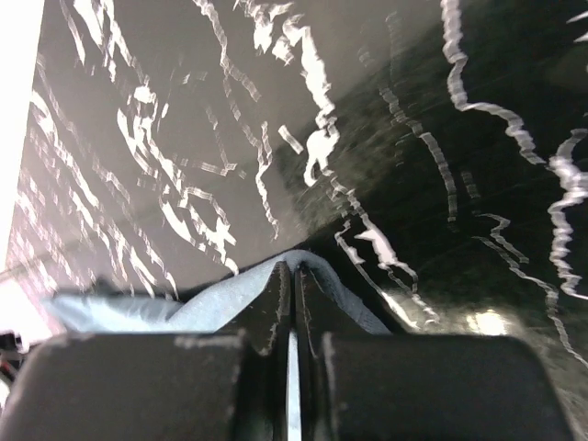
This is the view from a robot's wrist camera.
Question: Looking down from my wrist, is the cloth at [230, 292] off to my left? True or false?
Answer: true

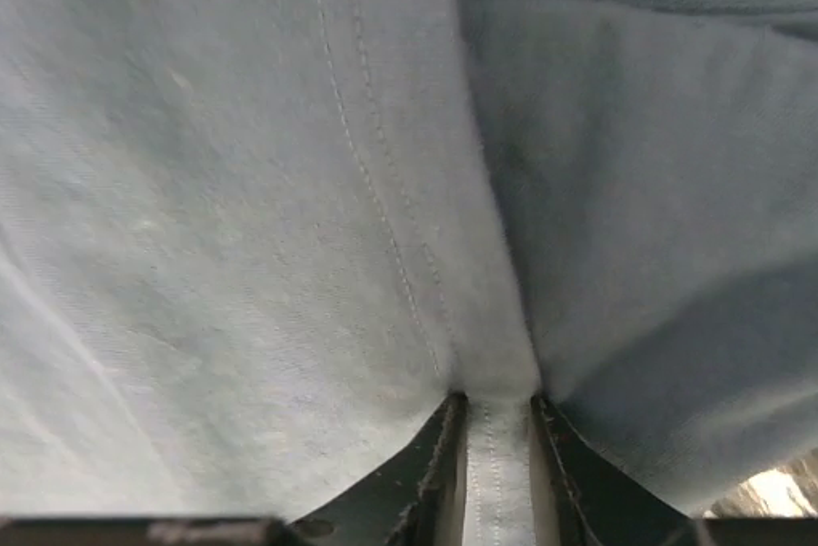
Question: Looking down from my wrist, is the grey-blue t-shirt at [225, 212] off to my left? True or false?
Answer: true

